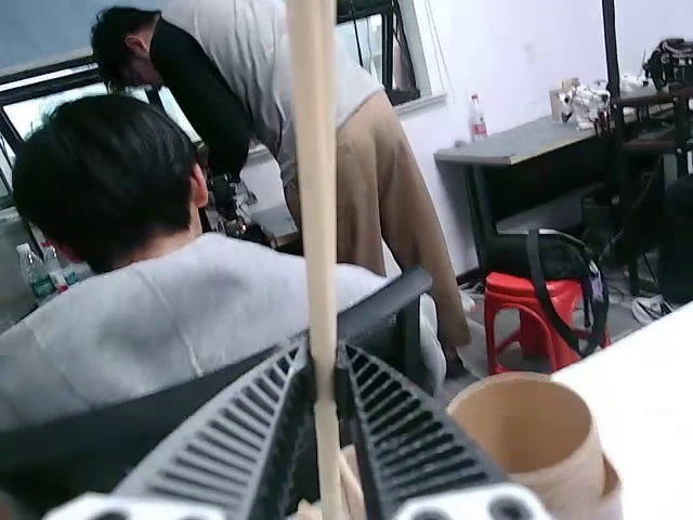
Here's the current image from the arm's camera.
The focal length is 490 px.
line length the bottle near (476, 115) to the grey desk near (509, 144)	0.3m
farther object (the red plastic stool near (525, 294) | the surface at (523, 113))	the surface at (523, 113)
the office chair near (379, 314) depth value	0.5m
